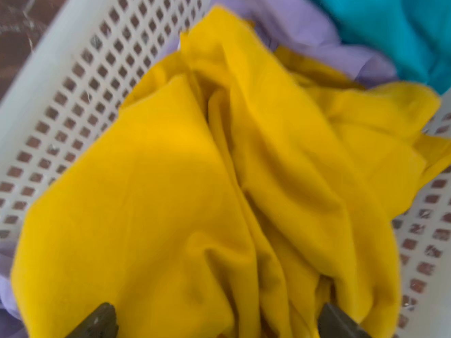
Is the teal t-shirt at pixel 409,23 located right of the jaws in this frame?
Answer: yes
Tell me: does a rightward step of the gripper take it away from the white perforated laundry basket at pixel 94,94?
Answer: yes
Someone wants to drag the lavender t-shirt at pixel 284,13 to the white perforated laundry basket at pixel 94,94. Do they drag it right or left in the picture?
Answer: left
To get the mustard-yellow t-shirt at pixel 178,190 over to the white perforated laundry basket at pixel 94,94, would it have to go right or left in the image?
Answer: left
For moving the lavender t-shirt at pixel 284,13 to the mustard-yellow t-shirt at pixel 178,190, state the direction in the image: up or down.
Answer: down
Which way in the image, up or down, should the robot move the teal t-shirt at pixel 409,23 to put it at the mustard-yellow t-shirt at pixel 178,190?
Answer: down
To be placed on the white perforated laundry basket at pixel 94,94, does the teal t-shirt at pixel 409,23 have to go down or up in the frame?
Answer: down
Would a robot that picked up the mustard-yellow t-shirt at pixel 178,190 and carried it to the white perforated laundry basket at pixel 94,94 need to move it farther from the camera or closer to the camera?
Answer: farther
